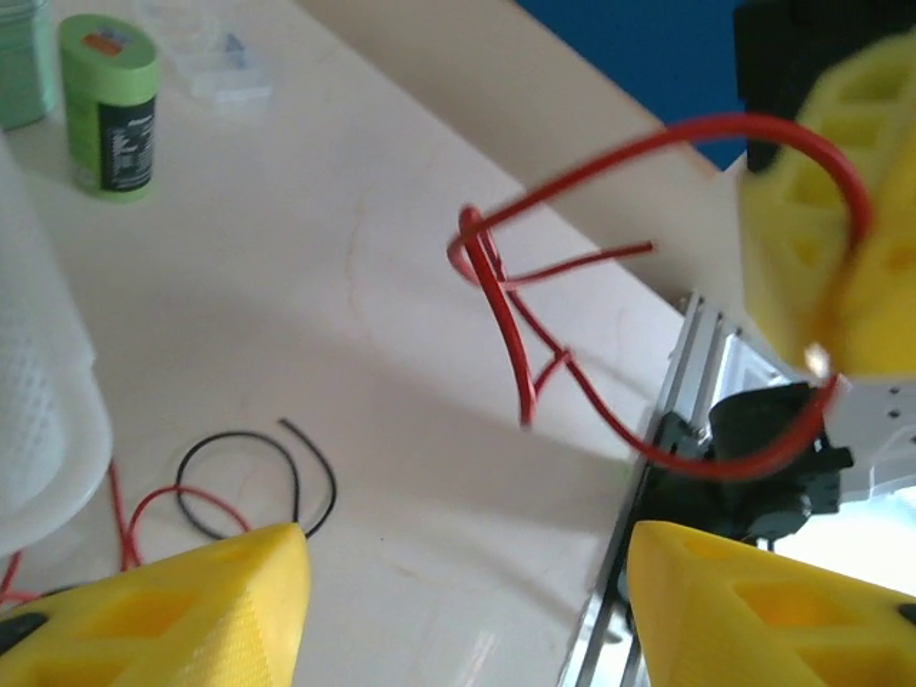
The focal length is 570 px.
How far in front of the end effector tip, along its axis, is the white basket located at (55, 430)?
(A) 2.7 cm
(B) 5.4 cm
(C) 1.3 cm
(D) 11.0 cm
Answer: (D)
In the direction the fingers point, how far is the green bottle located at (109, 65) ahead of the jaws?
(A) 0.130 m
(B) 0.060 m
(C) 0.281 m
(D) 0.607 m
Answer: (C)
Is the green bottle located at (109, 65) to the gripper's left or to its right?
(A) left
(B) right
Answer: (A)
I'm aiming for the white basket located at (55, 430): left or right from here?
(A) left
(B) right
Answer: (A)
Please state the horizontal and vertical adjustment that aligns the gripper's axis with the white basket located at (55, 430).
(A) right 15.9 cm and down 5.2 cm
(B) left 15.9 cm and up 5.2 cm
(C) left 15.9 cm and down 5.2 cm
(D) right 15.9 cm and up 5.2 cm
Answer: (C)
